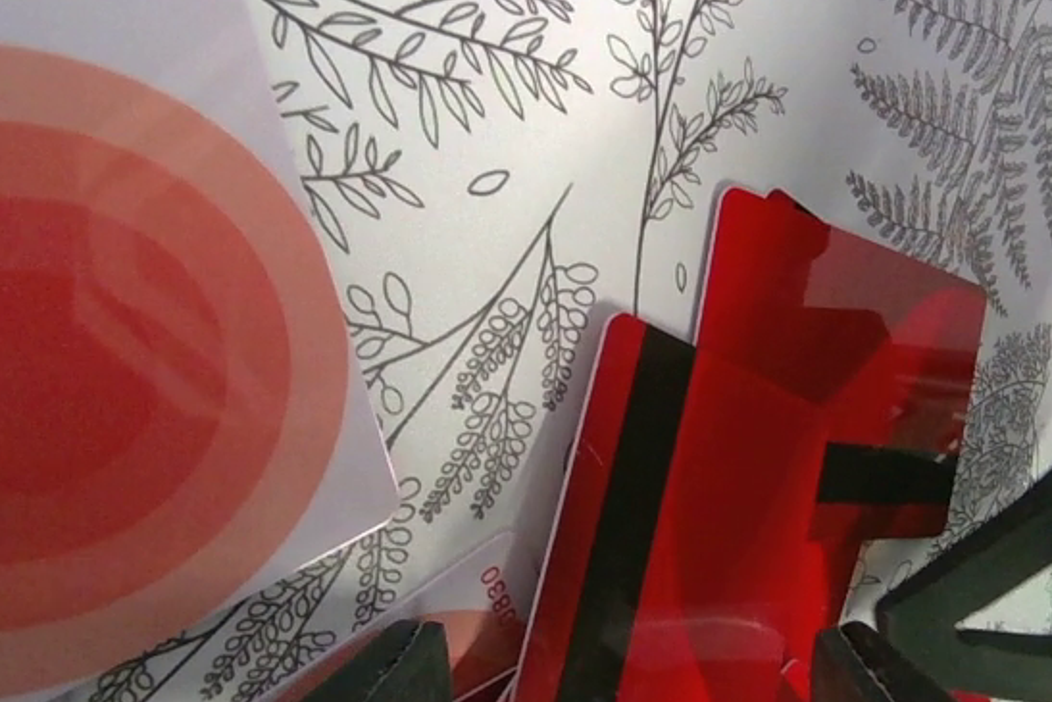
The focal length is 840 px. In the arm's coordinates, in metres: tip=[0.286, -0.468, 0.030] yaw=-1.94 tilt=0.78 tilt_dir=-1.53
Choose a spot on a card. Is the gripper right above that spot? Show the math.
Card: at (91, 445)
Spot straight below the gripper: (561, 625)
Error right in the image ≈ -0.047 m
Error up in the image ≈ 0.031 m
Image right, in the arm's axes = (cos(yaw), sin(yaw)) = (cos(-1.94), sin(-1.94)) = (-0.361, -0.933)
Image up, in the arm's axes = (-sin(yaw), cos(yaw)) = (0.933, -0.361)
Move = error right × image right + error up × image up = -0.047 × (-0.361, -0.933) + 0.031 × (0.933, -0.361) = (0.046, 0.033) m
New position = tip + move = (0.286, -0.468) + (0.046, 0.033) = (0.332, -0.435) m
Length of the move = √(0.046² + 0.033²) = 0.057 m
Lined up (within 0.02 m)? 0.057 ≥ 0.02, so no
